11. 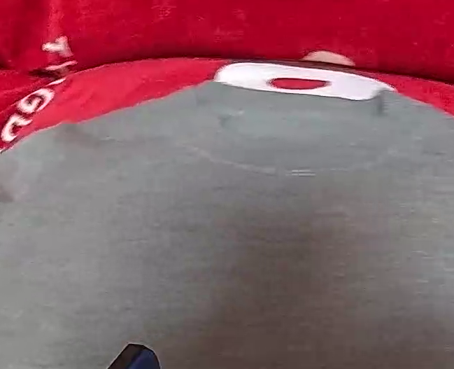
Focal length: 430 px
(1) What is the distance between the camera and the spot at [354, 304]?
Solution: 0.19 metres
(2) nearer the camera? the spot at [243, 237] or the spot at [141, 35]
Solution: the spot at [243, 237]
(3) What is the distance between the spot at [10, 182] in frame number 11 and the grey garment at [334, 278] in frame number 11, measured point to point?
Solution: 0.22 metres
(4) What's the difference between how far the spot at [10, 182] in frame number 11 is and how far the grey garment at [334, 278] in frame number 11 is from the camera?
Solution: 0.07 metres
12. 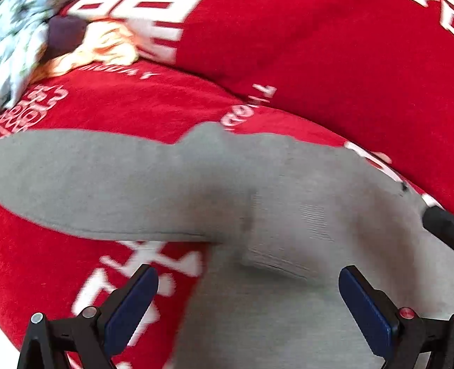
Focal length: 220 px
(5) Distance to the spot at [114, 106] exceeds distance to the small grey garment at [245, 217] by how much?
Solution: 0.09 metres
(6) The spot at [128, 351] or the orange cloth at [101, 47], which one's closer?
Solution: the spot at [128, 351]
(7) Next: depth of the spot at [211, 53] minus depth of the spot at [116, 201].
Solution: 0.13 metres
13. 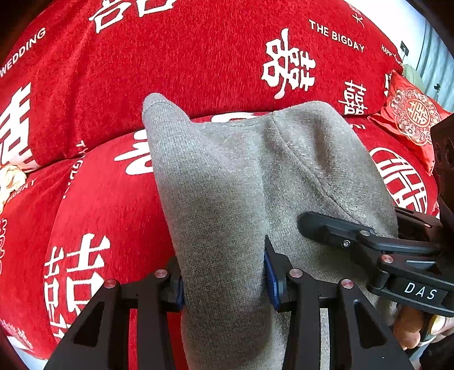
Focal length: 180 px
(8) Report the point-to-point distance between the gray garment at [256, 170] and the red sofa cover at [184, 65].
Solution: 0.33 metres
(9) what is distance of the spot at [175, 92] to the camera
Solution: 0.34 metres
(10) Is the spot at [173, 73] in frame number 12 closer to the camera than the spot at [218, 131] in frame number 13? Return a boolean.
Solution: false
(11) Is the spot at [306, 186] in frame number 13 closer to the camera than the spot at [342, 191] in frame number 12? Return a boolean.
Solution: true
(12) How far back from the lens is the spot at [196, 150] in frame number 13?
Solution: 0.11 metres
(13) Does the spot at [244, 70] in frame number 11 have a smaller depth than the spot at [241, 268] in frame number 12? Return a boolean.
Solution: false
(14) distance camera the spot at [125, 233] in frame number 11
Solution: 0.23 metres
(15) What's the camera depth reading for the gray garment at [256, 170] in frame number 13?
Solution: 0.13 metres
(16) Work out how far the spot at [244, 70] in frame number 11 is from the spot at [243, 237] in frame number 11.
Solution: 0.17 metres
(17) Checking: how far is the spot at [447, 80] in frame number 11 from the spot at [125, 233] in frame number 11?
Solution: 0.26 metres
